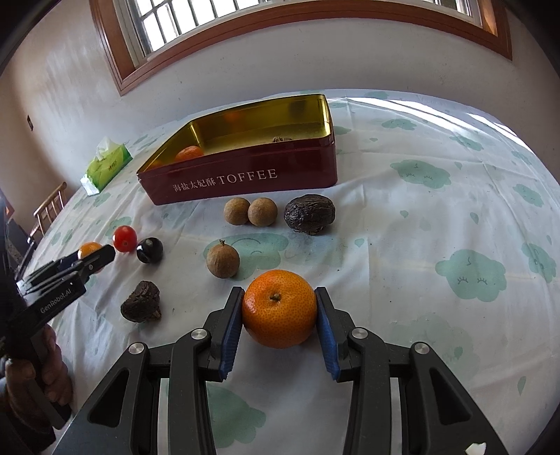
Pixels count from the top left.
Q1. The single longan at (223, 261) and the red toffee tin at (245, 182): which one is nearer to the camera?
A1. The single longan.

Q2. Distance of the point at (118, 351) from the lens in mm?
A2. 126 mm.

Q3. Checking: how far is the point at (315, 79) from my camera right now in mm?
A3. 510 mm.

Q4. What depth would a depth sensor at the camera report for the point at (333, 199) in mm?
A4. 183 mm.

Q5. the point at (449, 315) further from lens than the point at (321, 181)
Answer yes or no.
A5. No.

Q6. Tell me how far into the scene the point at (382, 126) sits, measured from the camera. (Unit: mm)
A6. 267 mm.

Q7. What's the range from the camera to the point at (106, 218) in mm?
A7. 277 mm.

